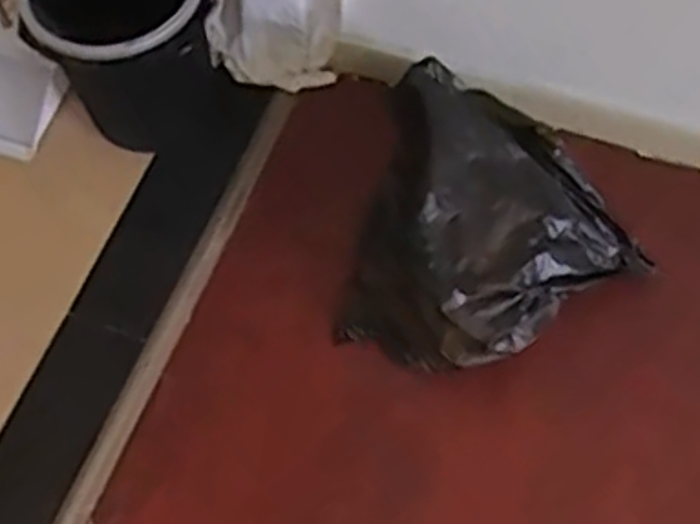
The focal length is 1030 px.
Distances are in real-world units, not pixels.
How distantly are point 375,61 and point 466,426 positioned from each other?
2.228 ft

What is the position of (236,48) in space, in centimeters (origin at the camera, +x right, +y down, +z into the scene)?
(-20.4, -38.6, 186.5)

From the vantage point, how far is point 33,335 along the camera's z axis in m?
2.194

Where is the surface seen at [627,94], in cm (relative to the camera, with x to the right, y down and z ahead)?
(47.8, -28.9, 176.3)

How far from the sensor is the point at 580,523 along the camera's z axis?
56.88 inches

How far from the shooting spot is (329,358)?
1.577 metres

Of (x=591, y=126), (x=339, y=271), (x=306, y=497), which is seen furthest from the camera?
(x=591, y=126)

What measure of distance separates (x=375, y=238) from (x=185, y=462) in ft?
1.475

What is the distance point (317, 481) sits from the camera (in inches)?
58.27

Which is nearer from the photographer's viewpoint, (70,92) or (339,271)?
(339,271)

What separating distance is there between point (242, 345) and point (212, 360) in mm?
50

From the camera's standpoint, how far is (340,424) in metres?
1.520

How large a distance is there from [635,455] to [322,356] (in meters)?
0.485

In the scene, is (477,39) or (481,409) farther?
(477,39)

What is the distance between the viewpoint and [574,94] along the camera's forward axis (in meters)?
1.777

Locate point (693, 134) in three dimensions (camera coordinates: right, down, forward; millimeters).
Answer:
(596, -222, 1778)

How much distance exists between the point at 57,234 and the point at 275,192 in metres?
0.580

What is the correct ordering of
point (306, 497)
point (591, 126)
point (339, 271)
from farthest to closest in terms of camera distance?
point (591, 126) > point (339, 271) > point (306, 497)

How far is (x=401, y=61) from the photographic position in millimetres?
1772

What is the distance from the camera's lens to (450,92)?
1.580 metres

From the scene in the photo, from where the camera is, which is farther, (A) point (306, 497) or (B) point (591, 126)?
(B) point (591, 126)

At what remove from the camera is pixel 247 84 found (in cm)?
190.1

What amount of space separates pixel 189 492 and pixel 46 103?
31.80 inches
